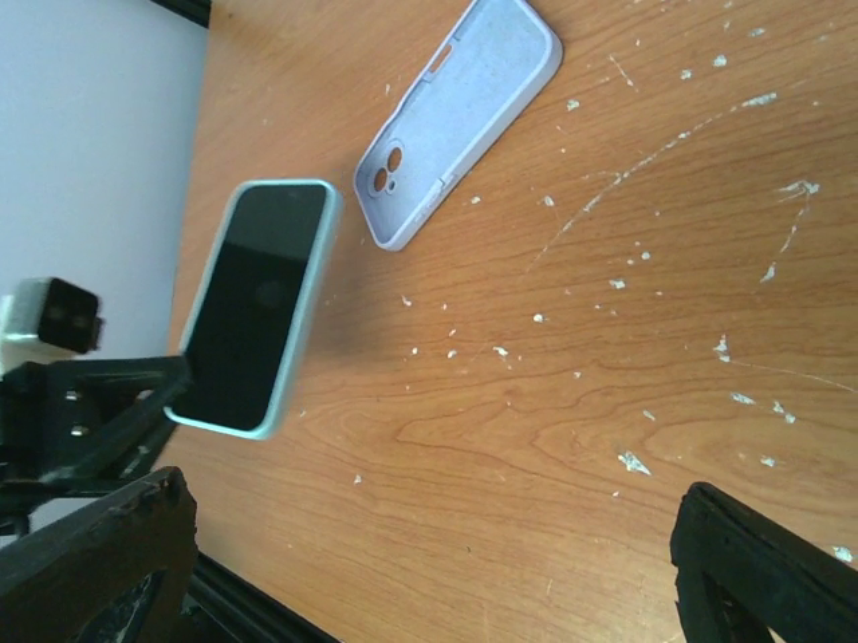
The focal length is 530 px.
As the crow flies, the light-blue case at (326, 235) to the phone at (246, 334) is 0.070 m.
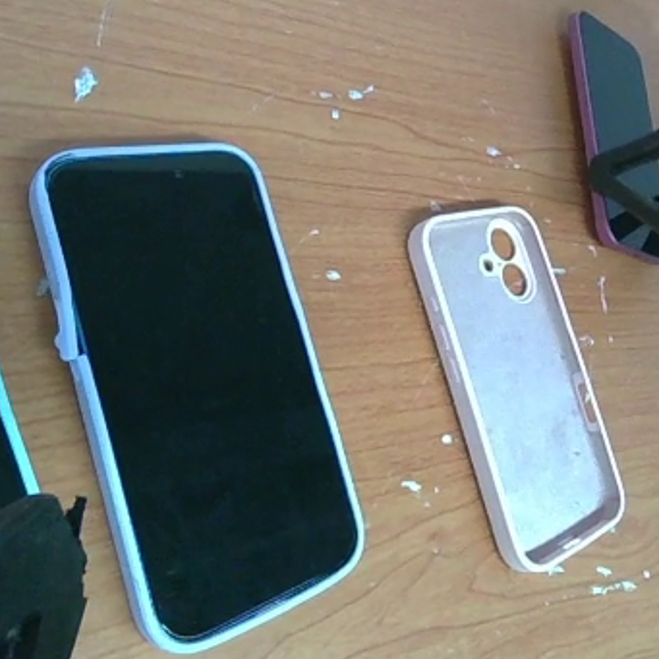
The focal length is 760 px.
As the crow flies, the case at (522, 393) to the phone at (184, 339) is 0.158 m.
